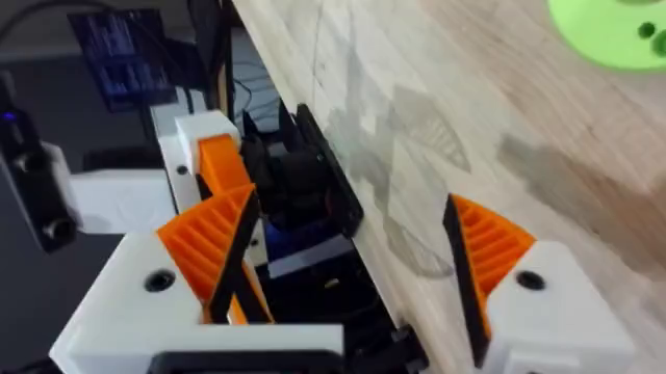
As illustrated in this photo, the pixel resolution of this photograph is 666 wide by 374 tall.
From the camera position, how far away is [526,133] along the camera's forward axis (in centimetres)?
23.0

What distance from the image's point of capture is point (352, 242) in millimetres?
525

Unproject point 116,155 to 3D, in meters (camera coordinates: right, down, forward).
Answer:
(-0.201, -0.024, 0.346)

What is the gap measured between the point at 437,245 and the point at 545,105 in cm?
16.2

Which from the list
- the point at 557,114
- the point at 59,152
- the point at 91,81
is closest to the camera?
the point at 557,114

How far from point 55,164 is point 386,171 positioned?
29.4 centimetres

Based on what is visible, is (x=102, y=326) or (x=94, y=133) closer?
(x=102, y=326)

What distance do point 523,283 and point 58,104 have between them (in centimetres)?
203.0

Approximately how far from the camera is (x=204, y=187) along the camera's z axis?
0.332 m

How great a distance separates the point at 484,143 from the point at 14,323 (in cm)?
143.4

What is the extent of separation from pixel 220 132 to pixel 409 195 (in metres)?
0.181

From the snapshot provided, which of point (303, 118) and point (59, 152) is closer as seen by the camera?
point (59, 152)

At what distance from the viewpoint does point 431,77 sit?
0.296m

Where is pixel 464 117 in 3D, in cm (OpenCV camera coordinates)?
(9.1, -4.6, 27.3)

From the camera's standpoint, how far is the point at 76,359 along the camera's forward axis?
0.380 ft

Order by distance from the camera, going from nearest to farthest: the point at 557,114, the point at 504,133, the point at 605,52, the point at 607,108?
the point at 605,52
the point at 607,108
the point at 557,114
the point at 504,133

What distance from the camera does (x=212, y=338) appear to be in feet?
0.383

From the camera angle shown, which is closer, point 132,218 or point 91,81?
point 132,218

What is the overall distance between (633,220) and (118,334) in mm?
226

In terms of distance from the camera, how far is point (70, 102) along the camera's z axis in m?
1.661

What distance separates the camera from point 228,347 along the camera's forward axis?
114 millimetres

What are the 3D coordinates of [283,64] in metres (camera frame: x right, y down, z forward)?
(-0.085, -0.185, 0.600)

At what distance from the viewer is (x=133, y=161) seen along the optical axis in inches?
13.59
